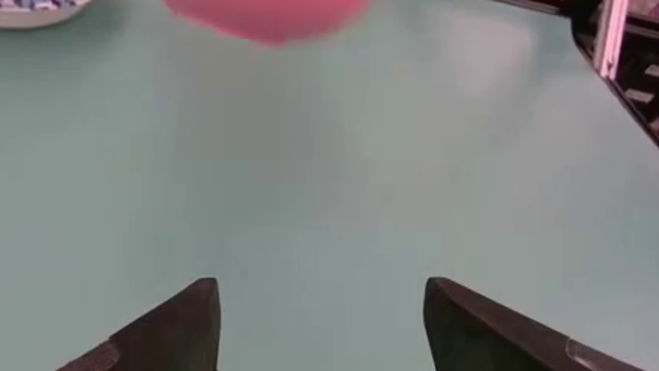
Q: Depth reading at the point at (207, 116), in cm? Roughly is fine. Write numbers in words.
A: thirty-seven centimetres
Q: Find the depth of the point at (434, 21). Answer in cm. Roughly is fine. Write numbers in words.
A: sixty-one centimetres
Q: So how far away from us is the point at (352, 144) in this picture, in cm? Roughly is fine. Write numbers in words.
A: forty centimetres
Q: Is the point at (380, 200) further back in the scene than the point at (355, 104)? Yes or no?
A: no
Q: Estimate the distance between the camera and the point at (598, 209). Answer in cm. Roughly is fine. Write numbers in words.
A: forty-four centimetres
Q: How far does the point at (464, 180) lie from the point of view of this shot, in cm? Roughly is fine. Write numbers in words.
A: forty-one centimetres
